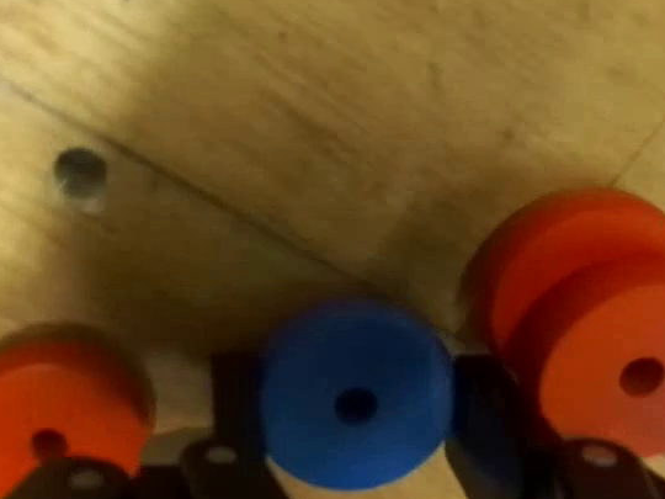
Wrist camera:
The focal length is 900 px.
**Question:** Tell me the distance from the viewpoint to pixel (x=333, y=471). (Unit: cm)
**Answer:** around 15.9 centimetres

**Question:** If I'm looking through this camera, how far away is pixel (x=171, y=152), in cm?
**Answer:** around 14.8 centimetres

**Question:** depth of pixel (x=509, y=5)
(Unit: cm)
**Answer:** around 14.7 centimetres

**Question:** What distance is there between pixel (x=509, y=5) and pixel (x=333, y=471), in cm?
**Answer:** around 8.2 centimetres

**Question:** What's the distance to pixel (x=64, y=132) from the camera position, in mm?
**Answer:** around 144 millimetres

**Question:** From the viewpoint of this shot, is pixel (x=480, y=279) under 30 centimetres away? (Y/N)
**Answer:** Y

